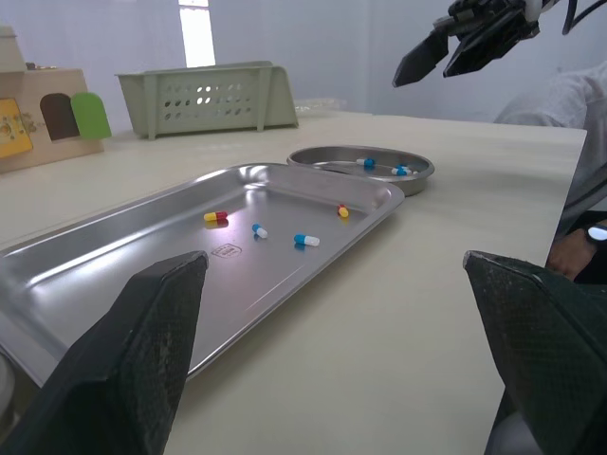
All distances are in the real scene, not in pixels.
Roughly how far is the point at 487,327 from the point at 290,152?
20.32 inches

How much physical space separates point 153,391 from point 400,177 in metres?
0.351

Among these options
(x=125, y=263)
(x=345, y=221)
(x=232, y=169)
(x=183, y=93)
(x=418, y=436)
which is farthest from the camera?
(x=183, y=93)

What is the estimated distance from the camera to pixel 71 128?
591 mm

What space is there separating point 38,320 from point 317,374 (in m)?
0.180

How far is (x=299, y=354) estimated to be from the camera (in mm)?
200

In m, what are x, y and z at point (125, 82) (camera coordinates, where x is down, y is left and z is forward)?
(-0.256, 0.322, 0.646)

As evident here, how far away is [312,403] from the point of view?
0.564 ft

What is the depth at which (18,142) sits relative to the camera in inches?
21.06

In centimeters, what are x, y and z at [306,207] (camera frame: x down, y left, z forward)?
(-2.2, 0.2, 38.1)

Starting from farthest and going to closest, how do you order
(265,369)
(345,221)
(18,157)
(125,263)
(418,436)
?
(18,157), (345,221), (125,263), (265,369), (418,436)

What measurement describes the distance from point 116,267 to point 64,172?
0.345 meters

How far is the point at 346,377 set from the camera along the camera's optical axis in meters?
0.185

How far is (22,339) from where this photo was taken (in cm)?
19.0

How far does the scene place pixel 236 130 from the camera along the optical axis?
73.3 cm

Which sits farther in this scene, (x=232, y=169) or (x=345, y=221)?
(x=232, y=169)

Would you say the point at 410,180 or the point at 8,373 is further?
the point at 410,180

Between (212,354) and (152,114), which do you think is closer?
(212,354)

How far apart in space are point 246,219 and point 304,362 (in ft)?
0.633

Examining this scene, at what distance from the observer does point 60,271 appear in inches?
11.11

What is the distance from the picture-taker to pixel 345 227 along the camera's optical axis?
0.338 metres

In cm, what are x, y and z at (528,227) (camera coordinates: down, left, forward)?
(0.0, -19.4, 32.7)

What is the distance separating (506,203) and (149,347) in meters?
0.389
